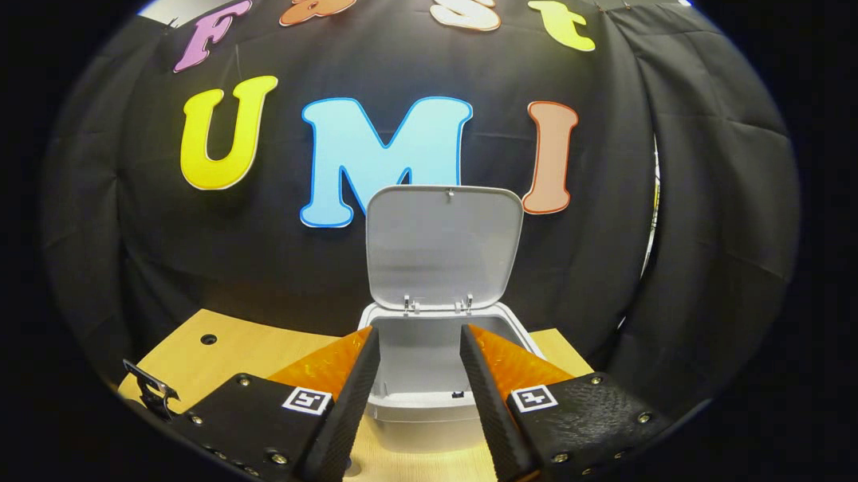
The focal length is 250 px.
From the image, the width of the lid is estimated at 188 mm.
